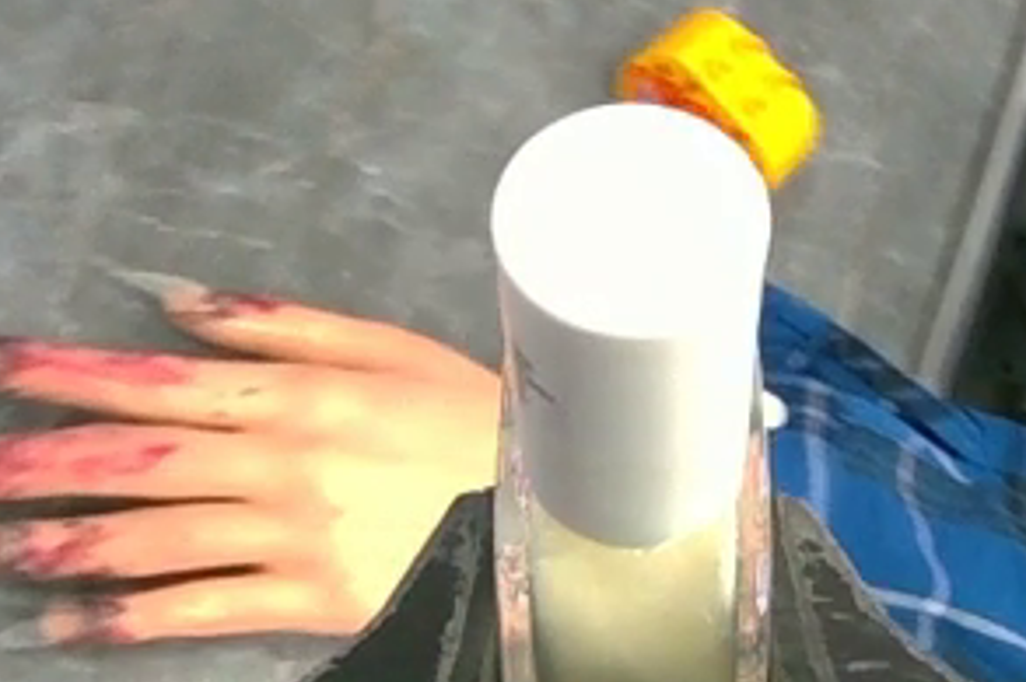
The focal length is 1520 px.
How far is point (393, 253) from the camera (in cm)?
44.9
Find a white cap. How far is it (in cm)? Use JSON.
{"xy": [632, 197], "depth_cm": 8.3}
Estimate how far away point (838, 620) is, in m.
0.106
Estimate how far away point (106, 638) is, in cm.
35.6
